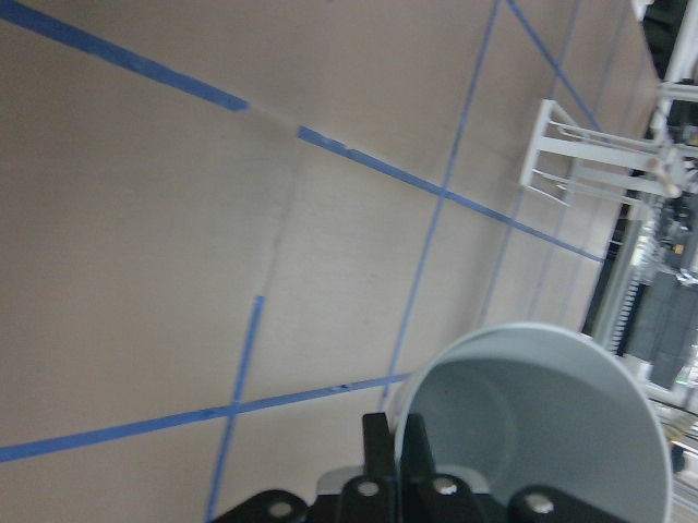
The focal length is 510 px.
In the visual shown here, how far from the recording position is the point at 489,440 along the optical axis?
0.206 metres

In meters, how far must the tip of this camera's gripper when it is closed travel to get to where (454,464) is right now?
0.062

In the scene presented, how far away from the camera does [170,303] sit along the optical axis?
321mm

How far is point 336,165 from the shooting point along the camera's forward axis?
36.3 centimetres

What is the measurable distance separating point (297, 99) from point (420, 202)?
0.140 metres

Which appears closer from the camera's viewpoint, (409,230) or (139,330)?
(139,330)

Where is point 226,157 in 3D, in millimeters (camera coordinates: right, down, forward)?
(-79, -67, 317)

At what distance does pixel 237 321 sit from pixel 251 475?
0.129 meters

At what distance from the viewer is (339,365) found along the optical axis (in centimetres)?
41.4

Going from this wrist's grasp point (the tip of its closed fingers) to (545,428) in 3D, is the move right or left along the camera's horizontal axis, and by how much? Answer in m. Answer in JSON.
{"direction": "right", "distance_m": 0.059}

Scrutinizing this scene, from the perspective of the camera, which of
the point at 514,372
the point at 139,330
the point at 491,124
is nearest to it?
the point at 514,372

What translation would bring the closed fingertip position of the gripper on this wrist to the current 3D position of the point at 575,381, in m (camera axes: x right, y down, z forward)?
(0.063, -0.017, 0.010)

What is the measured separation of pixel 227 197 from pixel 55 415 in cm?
16.6

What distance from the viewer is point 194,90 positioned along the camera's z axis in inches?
11.65

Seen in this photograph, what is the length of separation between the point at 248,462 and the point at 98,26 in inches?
12.03

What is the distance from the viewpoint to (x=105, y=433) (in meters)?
0.318

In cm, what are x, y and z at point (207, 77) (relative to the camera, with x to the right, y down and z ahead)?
(-8.5, -11.0, 29.9)

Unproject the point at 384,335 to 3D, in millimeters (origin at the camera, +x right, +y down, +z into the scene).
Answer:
(28, 62, 435)

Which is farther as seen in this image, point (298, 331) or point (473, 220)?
point (473, 220)

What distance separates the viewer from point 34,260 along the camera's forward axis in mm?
273

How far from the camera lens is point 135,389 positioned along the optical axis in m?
0.322

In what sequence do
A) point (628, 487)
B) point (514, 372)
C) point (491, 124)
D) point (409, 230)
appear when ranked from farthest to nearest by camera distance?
point (491, 124), point (409, 230), point (514, 372), point (628, 487)

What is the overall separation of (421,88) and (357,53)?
0.215 feet

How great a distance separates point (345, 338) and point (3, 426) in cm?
23.1

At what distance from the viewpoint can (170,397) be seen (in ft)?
1.106

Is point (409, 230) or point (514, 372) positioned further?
point (409, 230)

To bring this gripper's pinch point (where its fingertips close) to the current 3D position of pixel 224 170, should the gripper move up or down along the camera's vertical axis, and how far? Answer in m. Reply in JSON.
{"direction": "up", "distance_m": 0.116}
